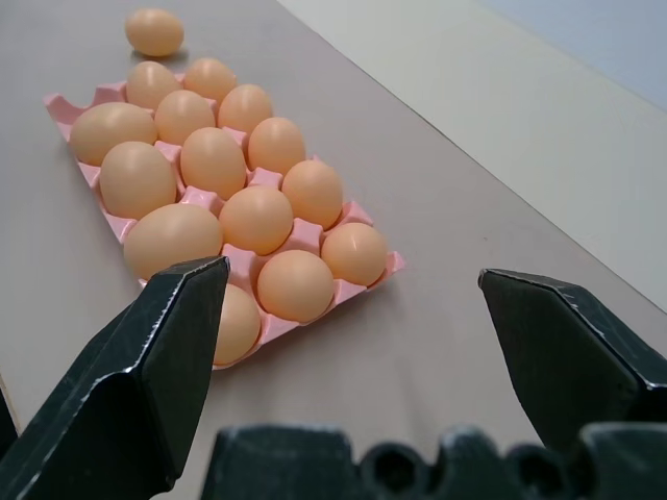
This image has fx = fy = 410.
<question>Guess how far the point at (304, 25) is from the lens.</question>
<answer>50.9 cm from the camera.</answer>
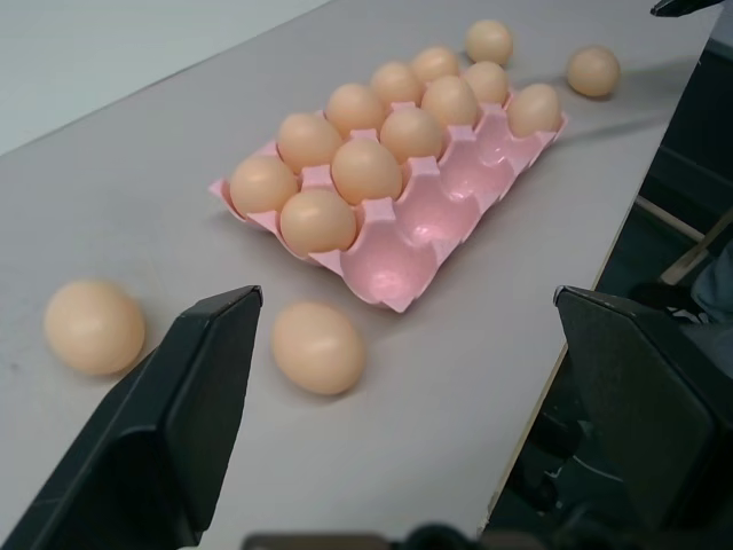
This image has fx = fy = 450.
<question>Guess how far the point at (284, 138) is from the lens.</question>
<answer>26.8 cm from the camera.</answer>
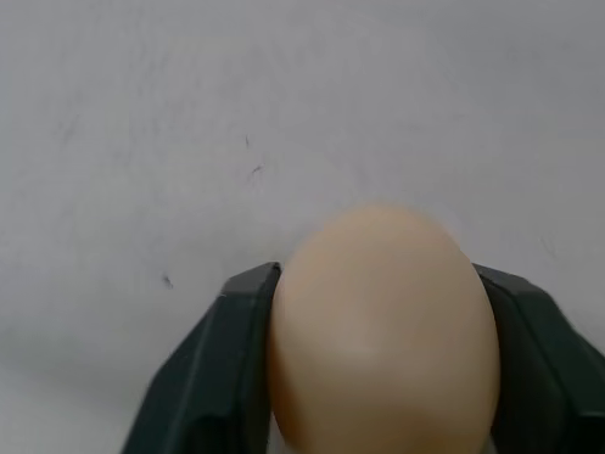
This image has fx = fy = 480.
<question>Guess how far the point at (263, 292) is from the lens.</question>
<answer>8.3 cm from the camera.</answer>
